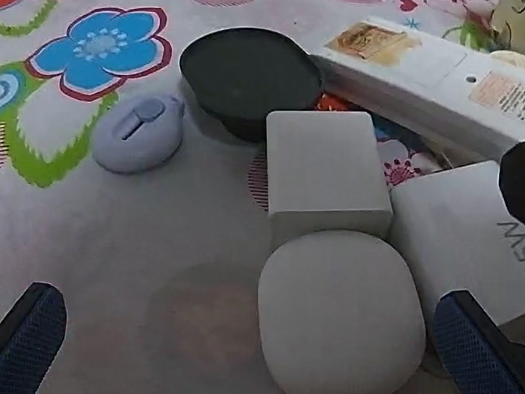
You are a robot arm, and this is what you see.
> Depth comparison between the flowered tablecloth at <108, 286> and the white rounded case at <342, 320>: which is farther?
flowered tablecloth
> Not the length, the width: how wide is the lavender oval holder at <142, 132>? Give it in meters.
0.037
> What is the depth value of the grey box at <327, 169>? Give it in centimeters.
14.5
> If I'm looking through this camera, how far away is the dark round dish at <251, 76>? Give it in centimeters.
19.5
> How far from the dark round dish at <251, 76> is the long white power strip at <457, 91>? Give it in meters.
0.086
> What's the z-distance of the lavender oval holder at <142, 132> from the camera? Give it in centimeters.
18.0
